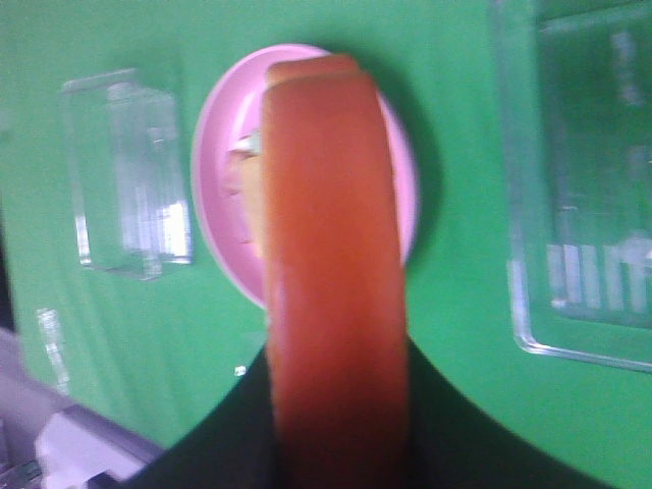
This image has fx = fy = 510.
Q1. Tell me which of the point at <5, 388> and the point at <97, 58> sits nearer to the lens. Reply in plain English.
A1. Comparing the point at <5, 388> with the point at <97, 58>, the nearer to the camera is the point at <97, 58>.

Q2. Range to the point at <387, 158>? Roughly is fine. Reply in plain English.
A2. The point at <387, 158> sits 7 cm from the camera.

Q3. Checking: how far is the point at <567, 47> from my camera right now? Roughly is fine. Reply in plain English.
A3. The z-distance from the camera to the point at <567, 47> is 29 cm.

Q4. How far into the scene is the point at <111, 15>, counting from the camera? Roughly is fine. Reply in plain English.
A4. The camera is separated from the point at <111, 15> by 54 cm.

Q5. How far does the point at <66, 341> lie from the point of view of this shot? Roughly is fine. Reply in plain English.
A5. The point at <66, 341> sits 70 cm from the camera.

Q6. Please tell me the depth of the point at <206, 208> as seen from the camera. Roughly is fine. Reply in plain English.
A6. The camera is separated from the point at <206, 208> by 44 cm.

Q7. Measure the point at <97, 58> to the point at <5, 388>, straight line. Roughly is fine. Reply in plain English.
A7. Straight-line distance, the point at <97, 58> to the point at <5, 388>: 239 cm.

